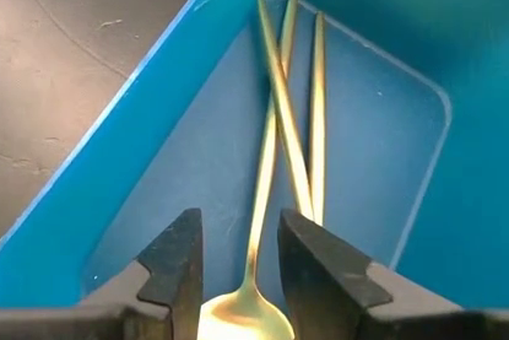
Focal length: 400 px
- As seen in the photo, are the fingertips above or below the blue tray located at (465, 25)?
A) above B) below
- B
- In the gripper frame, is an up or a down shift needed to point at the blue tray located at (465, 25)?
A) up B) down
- A
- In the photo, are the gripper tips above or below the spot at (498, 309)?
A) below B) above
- B
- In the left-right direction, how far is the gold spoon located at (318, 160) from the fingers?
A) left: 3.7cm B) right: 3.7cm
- B
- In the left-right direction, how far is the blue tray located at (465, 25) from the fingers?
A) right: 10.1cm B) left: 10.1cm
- A
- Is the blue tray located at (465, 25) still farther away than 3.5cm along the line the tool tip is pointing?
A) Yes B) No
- A
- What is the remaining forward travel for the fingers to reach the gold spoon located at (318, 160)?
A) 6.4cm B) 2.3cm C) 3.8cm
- A
